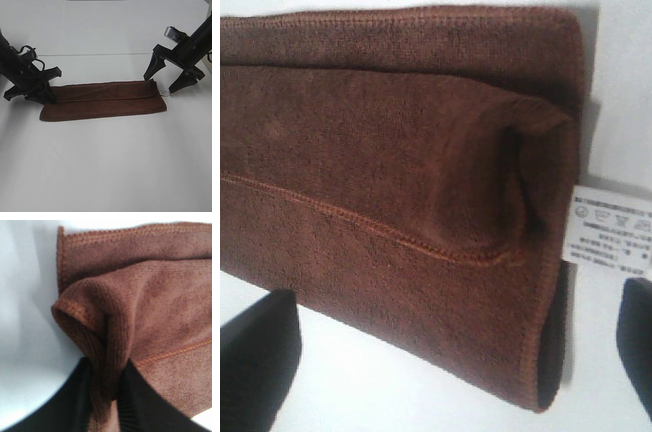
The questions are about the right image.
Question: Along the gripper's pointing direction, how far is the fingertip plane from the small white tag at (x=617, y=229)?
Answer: Roughly 1.3 inches.

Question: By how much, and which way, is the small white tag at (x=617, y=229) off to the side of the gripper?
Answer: Just about 2.1 inches right.

